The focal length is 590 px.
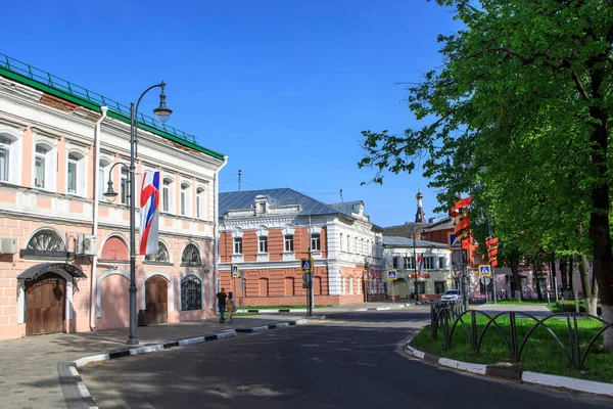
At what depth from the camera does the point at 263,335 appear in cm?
2261

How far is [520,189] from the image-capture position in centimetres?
1361

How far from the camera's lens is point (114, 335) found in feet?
68.3

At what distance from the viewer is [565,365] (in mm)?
10352

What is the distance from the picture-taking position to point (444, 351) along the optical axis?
13.6 m

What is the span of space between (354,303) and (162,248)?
3105 cm

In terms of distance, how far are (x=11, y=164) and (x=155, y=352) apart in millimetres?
8375

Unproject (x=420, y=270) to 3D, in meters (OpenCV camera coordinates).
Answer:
(12.43, 7.19, 64.12)

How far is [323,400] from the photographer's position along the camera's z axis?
8.71 meters

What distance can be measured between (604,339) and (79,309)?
1799 centimetres

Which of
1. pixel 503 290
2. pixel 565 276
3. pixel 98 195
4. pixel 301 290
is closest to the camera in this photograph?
pixel 98 195

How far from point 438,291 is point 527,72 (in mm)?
68008

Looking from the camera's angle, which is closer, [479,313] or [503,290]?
[479,313]

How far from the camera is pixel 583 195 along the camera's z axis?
41.0 feet

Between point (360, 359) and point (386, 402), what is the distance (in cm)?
547

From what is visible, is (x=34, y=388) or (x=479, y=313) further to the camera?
(x=479, y=313)

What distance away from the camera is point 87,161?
23078mm

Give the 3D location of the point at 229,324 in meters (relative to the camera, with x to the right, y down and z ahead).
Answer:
(-3.62, 5.63, 27.56)

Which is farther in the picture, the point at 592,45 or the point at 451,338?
the point at 451,338

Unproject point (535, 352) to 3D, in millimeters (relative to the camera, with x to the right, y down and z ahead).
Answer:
(4613, 2969, 11820)

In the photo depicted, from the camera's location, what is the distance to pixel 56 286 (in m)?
21.3

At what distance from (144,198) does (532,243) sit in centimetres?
1784

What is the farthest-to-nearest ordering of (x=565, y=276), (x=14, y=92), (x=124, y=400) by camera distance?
(x=565, y=276), (x=14, y=92), (x=124, y=400)
